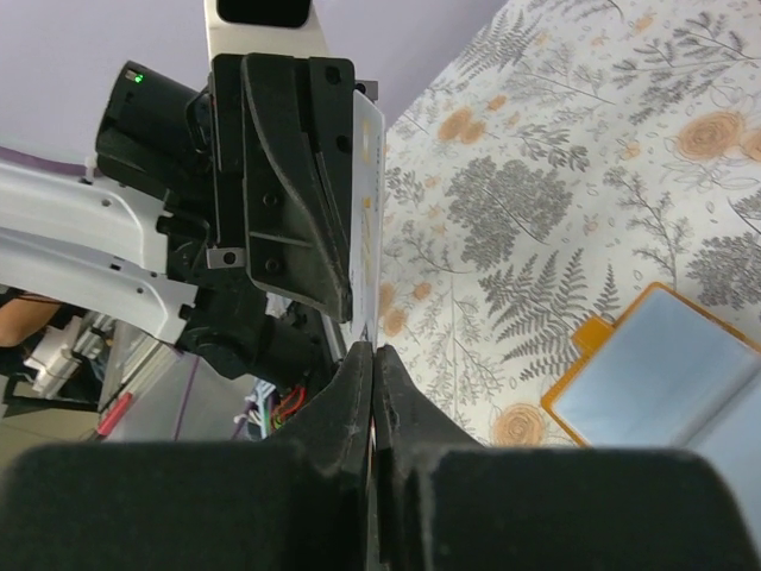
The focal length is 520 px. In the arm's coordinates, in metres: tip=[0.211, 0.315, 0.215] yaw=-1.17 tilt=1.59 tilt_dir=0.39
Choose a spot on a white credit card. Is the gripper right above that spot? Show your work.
White credit card: at (368, 118)
Going straight down, the gripper lands at: (654, 519)
Error right in the picture ≈ -0.005 m
Error up in the picture ≈ 0.135 m
Picture right, in the arm's axes = (cos(yaw), sin(yaw)) = (cos(-1.17), sin(-1.17)) = (0.390, -0.921)
Picture up, in the arm's axes = (-sin(yaw), cos(yaw)) = (0.921, 0.390)
Move = error right × picture right + error up × picture up = -0.005 × (0.390, -0.921) + 0.135 × (0.921, 0.390) = (0.122, 0.057) m
Goal = tip + move = (0.211, 0.315) + (0.122, 0.057) = (0.333, 0.372) m
Length of the move = √(0.122² + 0.057²) = 0.135 m
Lined up (within 0.02 m)? 0.135 ≥ 0.02, so no
